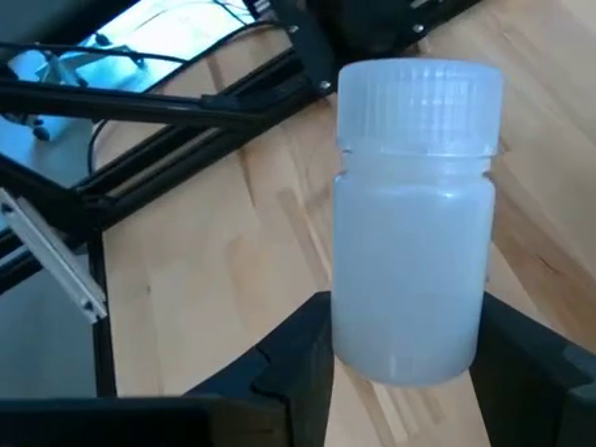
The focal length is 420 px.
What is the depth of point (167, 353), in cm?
38.4
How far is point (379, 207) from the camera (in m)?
0.080
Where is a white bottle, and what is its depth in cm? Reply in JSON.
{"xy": [414, 222], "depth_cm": 8.0}
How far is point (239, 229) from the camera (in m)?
0.414
